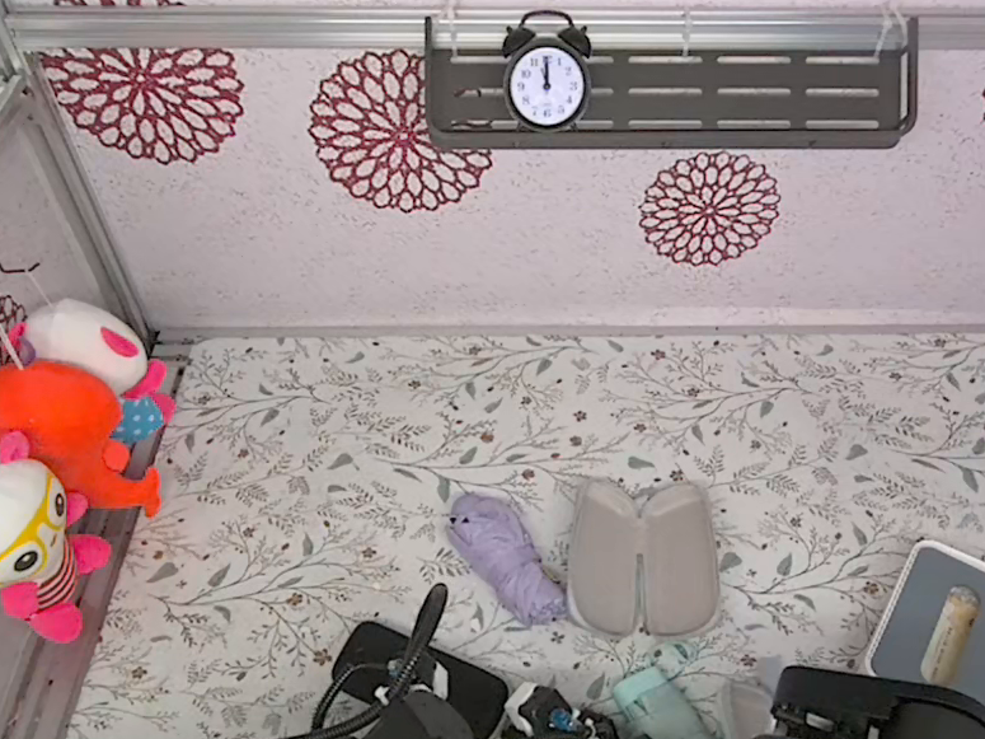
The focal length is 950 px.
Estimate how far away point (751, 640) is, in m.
0.966
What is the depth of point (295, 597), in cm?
99.6
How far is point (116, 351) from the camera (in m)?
0.963
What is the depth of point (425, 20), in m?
0.913
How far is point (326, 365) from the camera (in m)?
1.213
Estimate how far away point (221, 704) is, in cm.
92.4
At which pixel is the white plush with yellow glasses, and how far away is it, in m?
(1, 525), 0.813 m
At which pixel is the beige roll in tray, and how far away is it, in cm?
(955, 627), 94.7 cm
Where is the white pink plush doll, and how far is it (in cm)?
(84, 338), 96.3 cm
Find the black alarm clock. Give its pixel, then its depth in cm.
(547, 87), 92.1 cm
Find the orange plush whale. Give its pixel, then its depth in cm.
(43, 408), 91.1 cm
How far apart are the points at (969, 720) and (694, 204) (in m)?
0.757
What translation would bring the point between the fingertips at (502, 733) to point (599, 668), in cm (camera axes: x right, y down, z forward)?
9.4, -4.7, 5.4
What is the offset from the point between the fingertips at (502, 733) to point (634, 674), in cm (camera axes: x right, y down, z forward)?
12.8, -4.6, 3.6
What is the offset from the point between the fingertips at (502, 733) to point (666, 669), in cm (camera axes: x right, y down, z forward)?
16.0, -4.8, 4.5
